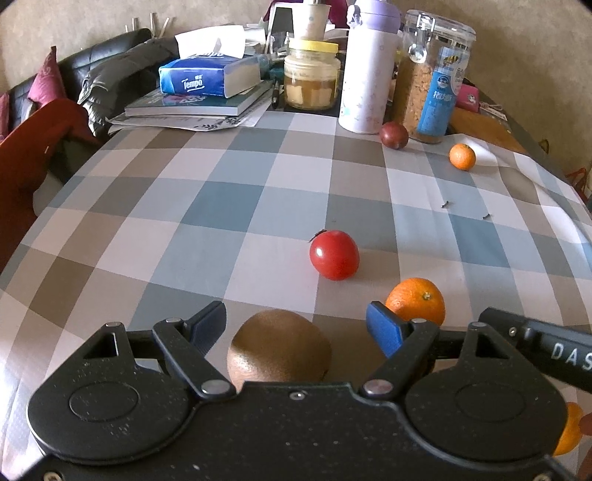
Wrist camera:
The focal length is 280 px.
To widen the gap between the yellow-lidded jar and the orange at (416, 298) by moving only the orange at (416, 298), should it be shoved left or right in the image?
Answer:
Right.
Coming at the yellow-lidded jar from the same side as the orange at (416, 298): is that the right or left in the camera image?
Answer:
Right.
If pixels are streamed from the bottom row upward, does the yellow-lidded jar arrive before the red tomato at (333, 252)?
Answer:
No.
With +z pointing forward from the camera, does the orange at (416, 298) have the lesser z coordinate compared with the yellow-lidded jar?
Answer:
Yes.
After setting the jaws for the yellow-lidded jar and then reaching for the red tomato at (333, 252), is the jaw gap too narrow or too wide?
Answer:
Too wide.
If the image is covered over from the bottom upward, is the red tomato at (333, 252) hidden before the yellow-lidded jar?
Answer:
Yes.
